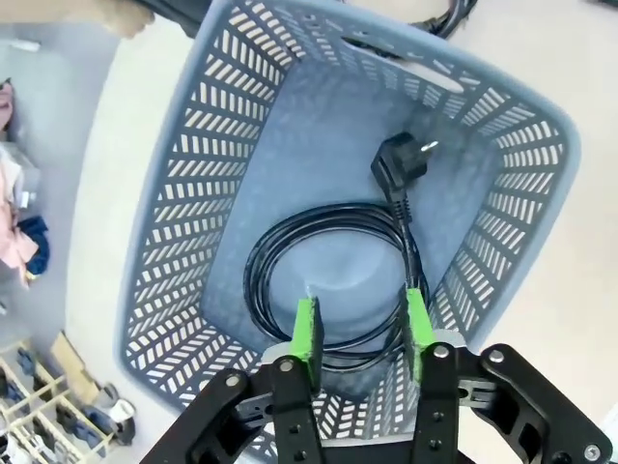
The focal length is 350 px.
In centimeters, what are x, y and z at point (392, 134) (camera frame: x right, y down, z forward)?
(6.8, -8.5, 27.7)

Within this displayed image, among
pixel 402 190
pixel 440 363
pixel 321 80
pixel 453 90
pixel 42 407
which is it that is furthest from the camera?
pixel 42 407

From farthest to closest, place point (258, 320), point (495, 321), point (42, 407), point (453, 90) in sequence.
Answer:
1. point (42, 407)
2. point (258, 320)
3. point (453, 90)
4. point (495, 321)

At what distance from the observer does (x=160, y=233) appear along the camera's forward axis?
243 millimetres

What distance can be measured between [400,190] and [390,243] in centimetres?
5.3

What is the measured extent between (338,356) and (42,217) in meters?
2.232

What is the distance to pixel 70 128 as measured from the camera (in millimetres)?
1542

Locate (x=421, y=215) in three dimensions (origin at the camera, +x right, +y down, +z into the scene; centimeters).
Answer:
(9.3, -1.9, 28.4)

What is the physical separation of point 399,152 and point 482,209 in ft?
0.282

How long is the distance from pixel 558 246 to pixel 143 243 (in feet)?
1.107

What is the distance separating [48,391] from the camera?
1.945 m

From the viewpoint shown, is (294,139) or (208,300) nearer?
(294,139)

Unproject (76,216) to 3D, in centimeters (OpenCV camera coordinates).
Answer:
(-128.0, -11.7, 162.5)

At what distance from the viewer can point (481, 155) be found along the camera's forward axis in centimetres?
25.8

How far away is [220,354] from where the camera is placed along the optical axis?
325mm

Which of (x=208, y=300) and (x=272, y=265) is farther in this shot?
(x=208, y=300)

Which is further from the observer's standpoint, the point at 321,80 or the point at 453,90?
the point at 321,80

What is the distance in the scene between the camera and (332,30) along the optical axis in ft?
0.619

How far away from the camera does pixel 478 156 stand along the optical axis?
0.259m

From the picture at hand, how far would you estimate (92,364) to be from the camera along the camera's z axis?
6.053 feet

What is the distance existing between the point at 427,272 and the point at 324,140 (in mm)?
143

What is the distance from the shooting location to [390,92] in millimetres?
269

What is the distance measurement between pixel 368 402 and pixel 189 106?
301 millimetres
